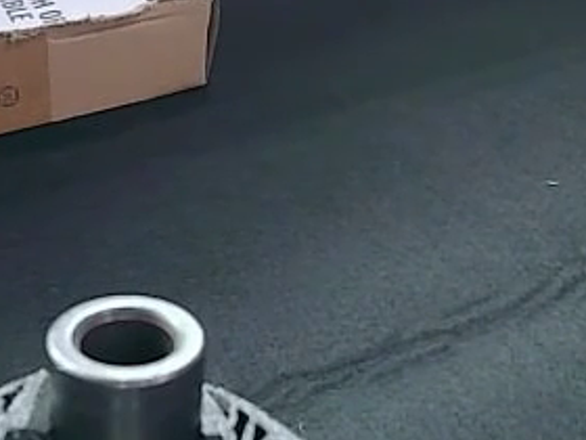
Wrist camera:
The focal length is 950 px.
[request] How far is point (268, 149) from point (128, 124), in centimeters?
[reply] Around 6.7 cm.
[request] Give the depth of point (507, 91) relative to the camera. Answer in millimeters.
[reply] It's roughly 481 mm from the lens.
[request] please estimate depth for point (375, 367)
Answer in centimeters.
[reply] Roughly 34.2 cm from the viewpoint.
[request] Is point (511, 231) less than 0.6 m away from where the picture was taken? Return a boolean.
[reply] True
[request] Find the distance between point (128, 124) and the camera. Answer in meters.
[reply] Looks like 0.441 m.
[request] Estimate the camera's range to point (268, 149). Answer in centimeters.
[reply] It's about 43.4 cm away.
